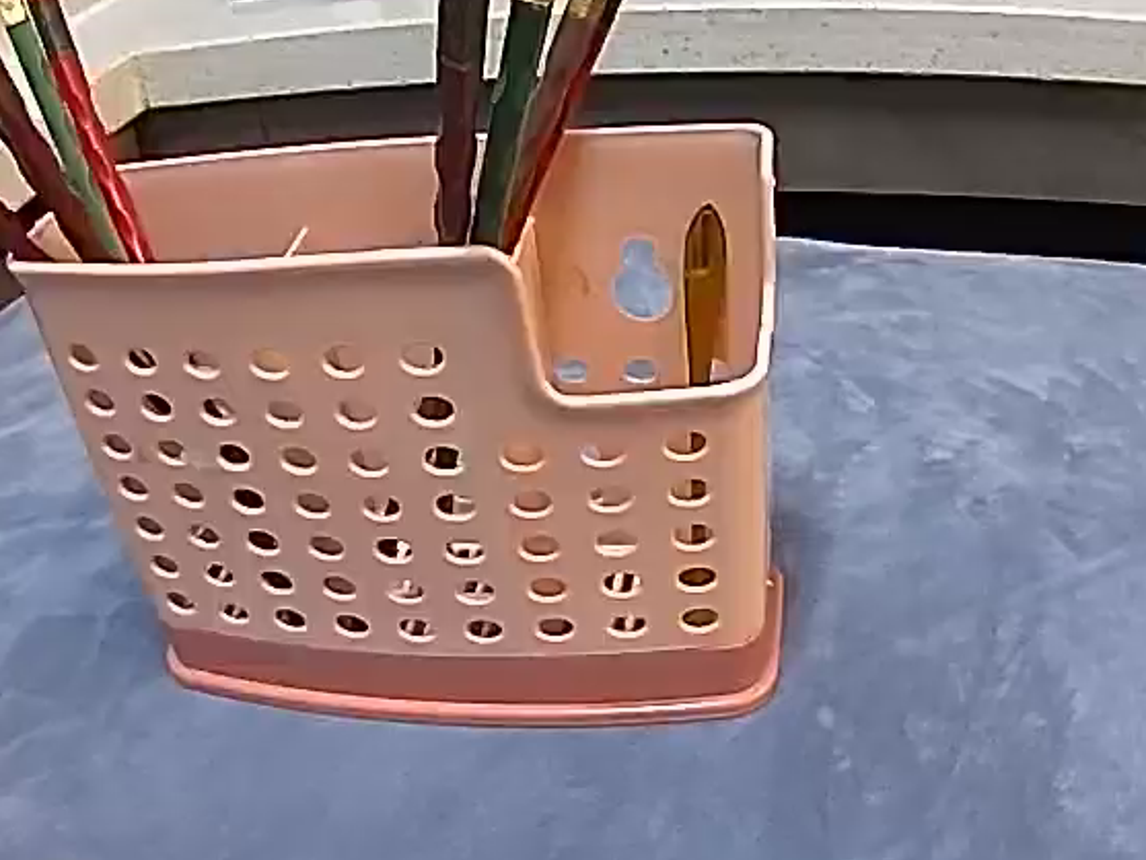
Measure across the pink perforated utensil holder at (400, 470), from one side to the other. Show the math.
Real span ~ 15.9 cm
Opposite edges: (390, 141), (416, 717)
Span in pixels = sqrt((416 - 390)**2 + (717 - 141)**2) = 577 px
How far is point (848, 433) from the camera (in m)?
0.447
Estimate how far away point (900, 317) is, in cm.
50.7
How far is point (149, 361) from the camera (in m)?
0.297
